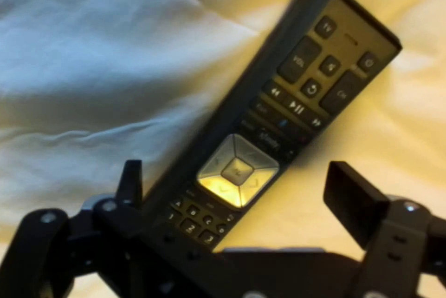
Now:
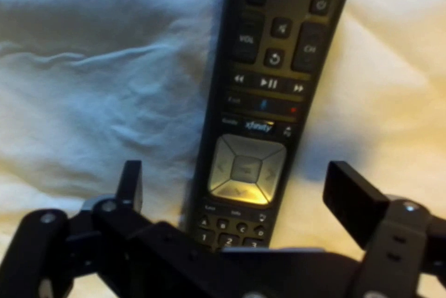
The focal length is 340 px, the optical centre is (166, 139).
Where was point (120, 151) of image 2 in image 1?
hidden
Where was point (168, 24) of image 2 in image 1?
[167, 102]
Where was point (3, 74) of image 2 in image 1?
[14, 155]
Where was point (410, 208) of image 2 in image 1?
on the gripper
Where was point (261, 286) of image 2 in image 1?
on the gripper
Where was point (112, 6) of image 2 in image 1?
[112, 89]
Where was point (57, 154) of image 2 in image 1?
hidden
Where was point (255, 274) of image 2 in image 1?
on the gripper
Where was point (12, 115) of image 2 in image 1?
[25, 190]
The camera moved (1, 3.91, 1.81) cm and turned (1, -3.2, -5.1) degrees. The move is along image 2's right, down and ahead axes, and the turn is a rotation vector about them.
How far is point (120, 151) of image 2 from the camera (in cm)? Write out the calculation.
Match in image 1: hidden, so can't triangulate
Depth ≈ 18.6 cm
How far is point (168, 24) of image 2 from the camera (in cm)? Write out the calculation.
Match in image 1: (167, 102)
Lens distortion: small
Without the rotation = (167, 102) rotated by (-1, 3.2, 5.1) degrees = (189, 109)
Disparity in y = 109 − 24 = 85 px
Pixels from centre = 109 − 139 = -30 px
Depth = (focal length × move down − pixels from centre × move ahead) ÷ disparity = (340 × 3.91 − (-30) × 1.81) ÷ 85 = (1329.4 − (-54.3)) ÷ 85 = 1383.7 ÷ 85 = 16.3 cm
